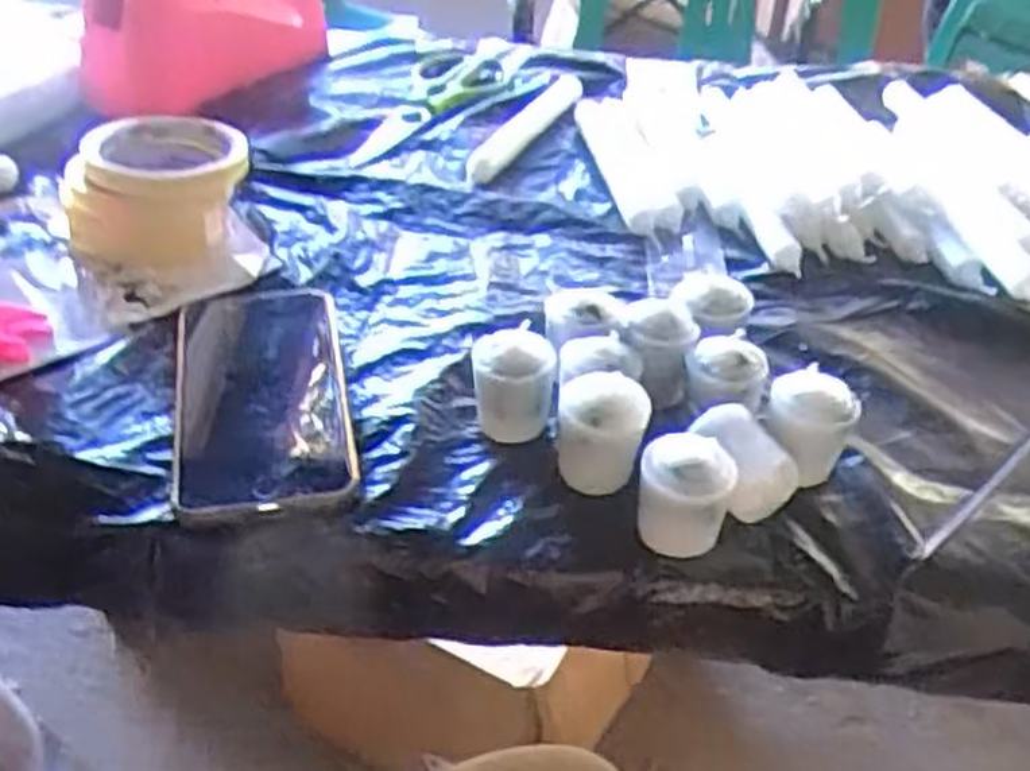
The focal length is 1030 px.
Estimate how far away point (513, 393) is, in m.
0.46
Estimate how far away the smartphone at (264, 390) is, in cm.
49.4
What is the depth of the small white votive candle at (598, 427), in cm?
46.1
